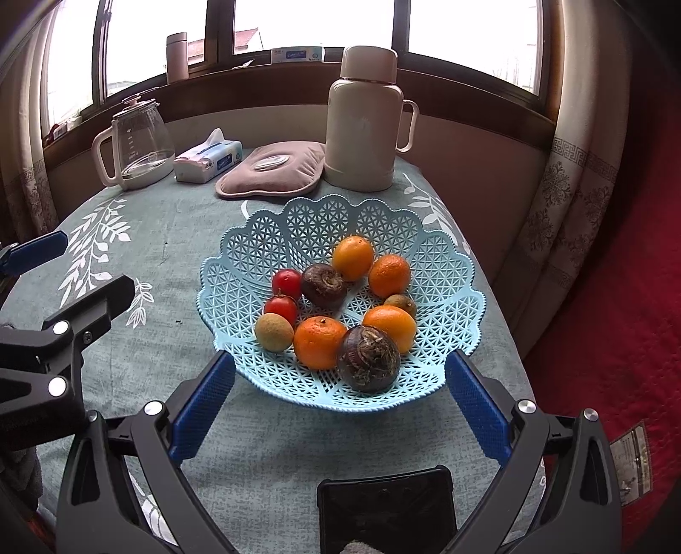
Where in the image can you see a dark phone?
(385, 507)

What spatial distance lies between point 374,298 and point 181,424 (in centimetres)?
19.7

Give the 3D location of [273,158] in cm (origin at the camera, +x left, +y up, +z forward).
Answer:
(10.9, 20.6, 40.4)

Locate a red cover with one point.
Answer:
(617, 341)

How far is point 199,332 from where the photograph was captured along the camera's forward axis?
0.663ft

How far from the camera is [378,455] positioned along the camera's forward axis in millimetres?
137

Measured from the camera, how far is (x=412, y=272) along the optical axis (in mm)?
247

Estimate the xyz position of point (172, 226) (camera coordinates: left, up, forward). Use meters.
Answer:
(0.238, 0.076, 0.317)

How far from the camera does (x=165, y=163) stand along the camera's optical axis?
1.494ft

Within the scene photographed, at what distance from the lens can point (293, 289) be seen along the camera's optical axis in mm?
216

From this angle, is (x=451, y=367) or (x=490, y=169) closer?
(x=451, y=367)

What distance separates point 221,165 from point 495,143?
0.715 meters

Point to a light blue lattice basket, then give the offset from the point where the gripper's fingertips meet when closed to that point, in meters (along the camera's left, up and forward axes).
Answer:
(273,239), offset (0.065, 0.076, 0.121)

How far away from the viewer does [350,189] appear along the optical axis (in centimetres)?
41.4

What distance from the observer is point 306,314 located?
22.2 centimetres

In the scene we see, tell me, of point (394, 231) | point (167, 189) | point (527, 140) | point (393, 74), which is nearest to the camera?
point (394, 231)

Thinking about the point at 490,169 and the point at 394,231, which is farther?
the point at 490,169

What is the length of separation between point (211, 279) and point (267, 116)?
1.840 ft

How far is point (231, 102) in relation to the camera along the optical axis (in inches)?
20.37

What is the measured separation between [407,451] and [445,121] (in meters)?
0.714
